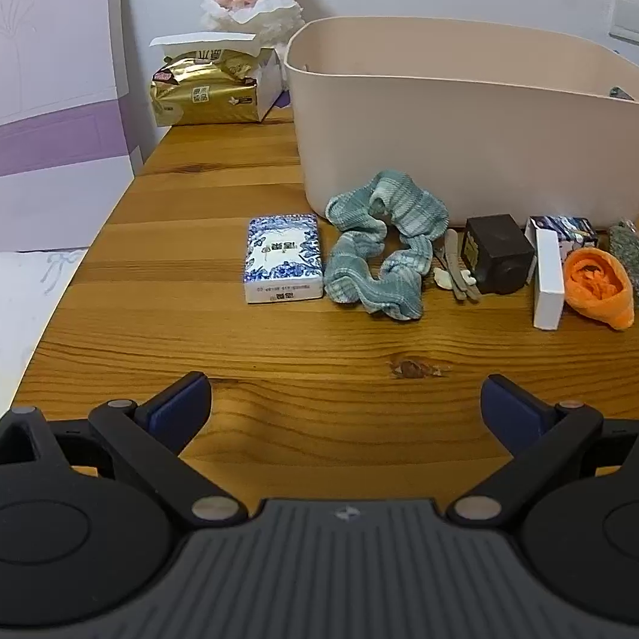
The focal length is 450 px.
check: width of the blue-and-white floral tissue pack < 2.3 cm?
Answer:
no
Tell me the distance between the beige plastic bin at pixel [501, 119] and the blue-and-white floral tissue pack at pixel [281, 267].
Answer:
16.3 cm
